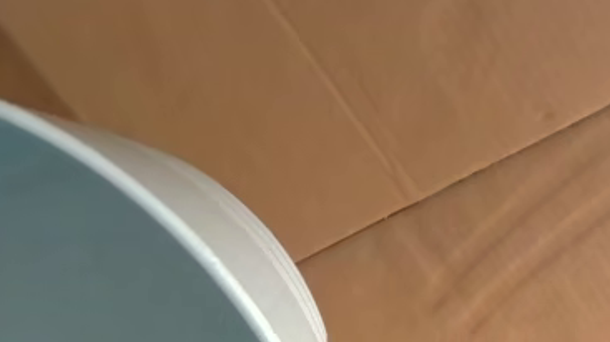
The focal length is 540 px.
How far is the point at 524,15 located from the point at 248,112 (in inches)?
6.75

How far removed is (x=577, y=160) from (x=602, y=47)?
6.4cm

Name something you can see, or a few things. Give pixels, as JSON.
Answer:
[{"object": "pale blue vessel", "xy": [10, 291]}]

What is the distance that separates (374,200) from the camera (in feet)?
1.16

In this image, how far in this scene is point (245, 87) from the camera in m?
0.35

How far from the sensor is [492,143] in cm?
31.4

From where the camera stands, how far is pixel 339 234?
1.216 feet

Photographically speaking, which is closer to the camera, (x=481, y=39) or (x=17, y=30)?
(x=481, y=39)

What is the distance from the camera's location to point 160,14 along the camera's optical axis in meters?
0.34

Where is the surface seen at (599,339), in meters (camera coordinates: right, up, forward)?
(0.196, -0.112, 0.345)

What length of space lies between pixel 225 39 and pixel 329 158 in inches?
3.86

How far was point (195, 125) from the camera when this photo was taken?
0.37 metres

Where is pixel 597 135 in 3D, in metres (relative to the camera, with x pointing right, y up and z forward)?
(0.162, 0.020, 0.294)

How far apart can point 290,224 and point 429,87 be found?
0.14 meters

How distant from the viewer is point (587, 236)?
32.0cm

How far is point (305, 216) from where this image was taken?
1.223 ft

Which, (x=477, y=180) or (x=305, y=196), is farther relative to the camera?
(x=305, y=196)
